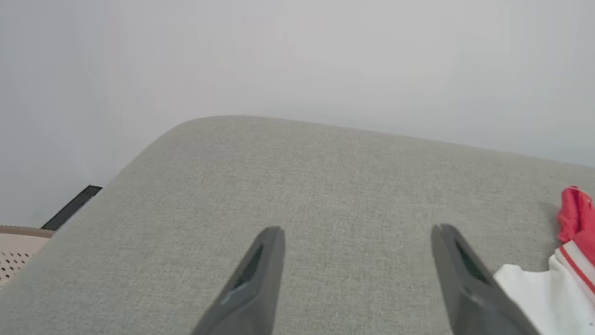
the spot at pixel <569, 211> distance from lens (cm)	28.6
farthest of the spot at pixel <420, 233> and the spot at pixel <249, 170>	spot at pixel <249, 170>
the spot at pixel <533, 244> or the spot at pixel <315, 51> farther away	spot at pixel <315, 51>
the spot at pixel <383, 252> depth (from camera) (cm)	28.0
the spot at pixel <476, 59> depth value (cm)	49.8
